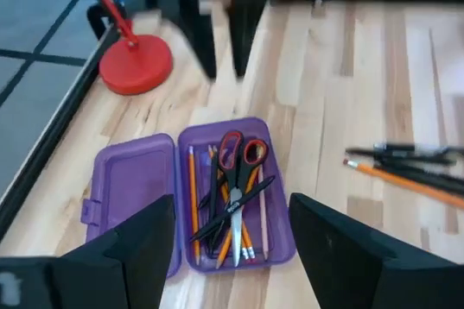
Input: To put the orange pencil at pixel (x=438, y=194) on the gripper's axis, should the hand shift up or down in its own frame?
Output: down
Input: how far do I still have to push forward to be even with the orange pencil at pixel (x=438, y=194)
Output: approximately 24.1 cm
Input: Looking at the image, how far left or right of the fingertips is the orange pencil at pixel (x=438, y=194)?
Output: right by 30.0 cm
